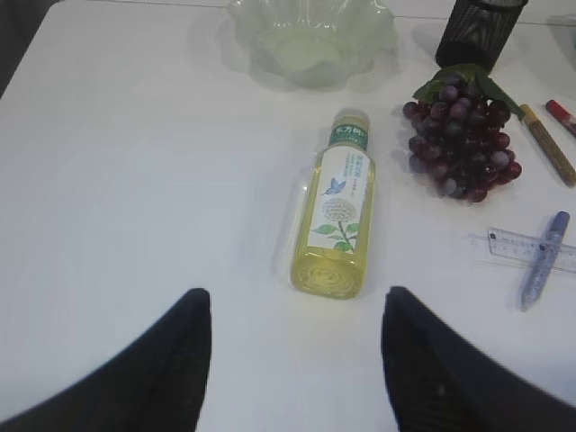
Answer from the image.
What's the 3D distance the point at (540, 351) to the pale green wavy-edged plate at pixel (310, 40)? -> Roughly 0.465 meters.
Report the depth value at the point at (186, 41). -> Roughly 0.602 meters.
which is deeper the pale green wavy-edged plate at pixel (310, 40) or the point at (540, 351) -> The pale green wavy-edged plate at pixel (310, 40).
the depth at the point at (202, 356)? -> Roughly 0.109 meters.
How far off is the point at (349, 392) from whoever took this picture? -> Roughly 0.338 meters.
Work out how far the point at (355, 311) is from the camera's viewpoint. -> Roughly 0.378 meters.
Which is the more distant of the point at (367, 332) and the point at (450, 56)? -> The point at (450, 56).
